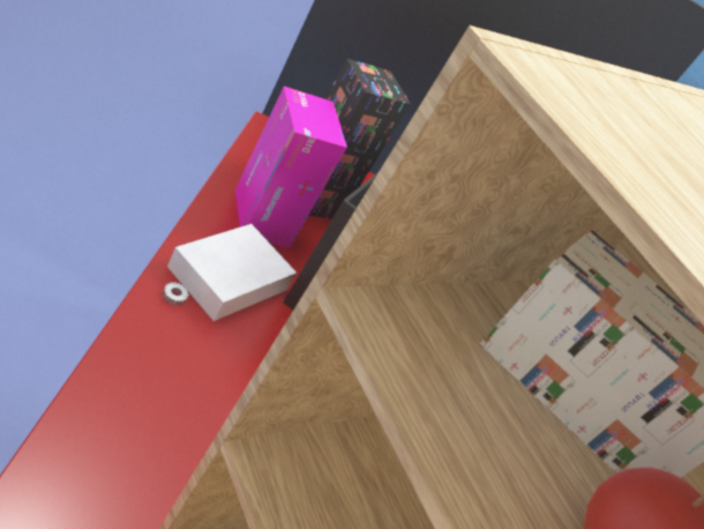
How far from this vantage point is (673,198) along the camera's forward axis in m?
0.280

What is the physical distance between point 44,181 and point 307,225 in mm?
1339

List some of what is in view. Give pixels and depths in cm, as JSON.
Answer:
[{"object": "gear", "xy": [172, 297], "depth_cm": 79.1}, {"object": "box", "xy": [362, 127], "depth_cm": 94.0}]

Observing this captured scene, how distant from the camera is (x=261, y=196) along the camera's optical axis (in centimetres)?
88.9

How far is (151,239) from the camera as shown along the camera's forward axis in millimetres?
2094

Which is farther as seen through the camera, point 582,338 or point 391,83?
point 391,83

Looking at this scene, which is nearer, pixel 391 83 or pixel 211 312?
pixel 211 312

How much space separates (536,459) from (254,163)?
0.642 meters

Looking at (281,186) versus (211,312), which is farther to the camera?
(281,186)

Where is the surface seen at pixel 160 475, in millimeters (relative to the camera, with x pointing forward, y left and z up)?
(648, 172, -189)

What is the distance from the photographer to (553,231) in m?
0.474

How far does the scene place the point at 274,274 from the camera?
2.811 ft

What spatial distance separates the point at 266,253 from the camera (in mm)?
877

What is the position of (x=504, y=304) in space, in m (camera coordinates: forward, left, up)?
(0.478, -0.101, -0.026)

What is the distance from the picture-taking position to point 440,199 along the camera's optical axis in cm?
38.9

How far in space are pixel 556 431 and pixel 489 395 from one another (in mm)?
44

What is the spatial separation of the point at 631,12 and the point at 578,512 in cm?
108.5

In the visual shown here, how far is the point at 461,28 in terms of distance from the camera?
4.260 feet
